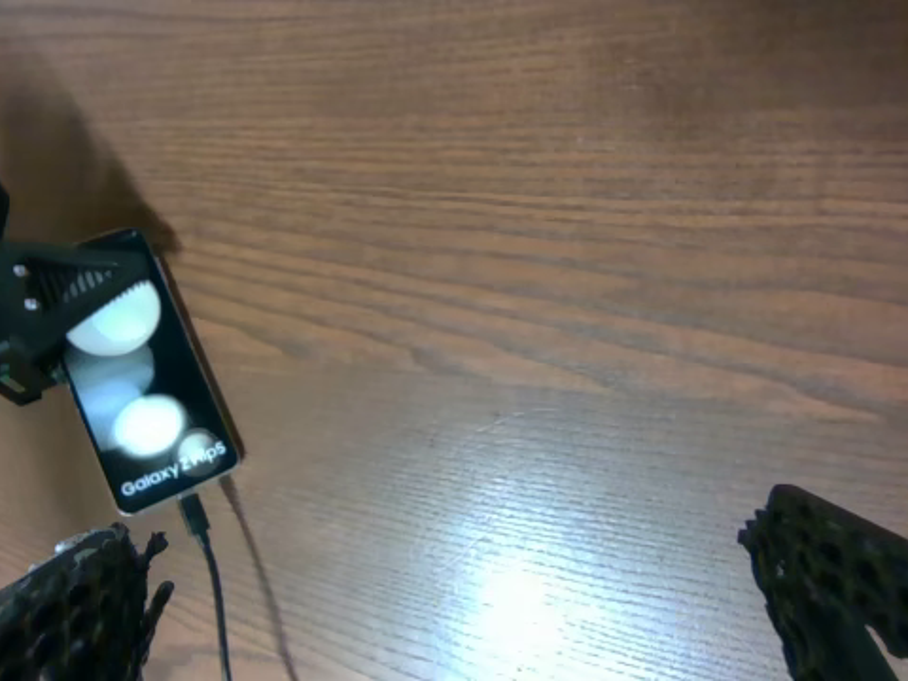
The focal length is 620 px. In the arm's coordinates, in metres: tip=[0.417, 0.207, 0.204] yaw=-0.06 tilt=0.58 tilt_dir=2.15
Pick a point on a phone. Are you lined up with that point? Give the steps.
Phone: pixel (144, 388)
Spot straight below the gripper: (590, 423)
Gap right in the picture ≈ -0.243 m
Gap up in the picture ≈ 0.012 m
Picture right, in the arm's axes = (cos(yaw), sin(yaw)) = (cos(-0.06), sin(-0.06)) = (0.998, -0.060)
Picture up, in the arm's axes = (-sin(yaw), cos(yaw)) = (0.060, 0.998)
Move = gap right × picture right + gap up × picture up = -0.243 × (0.998, -0.060) + 0.012 × (0.060, 0.998) = (-0.242, 0.027) m
Target = tip + move = (0.417, 0.207) + (-0.242, 0.027) = (0.175, 0.234) m
Length of the move = √((-0.242)² + 0.027²) = 0.244 m
Lined up (within 0.02 m)? 0.244 ≥ 0.02, so no
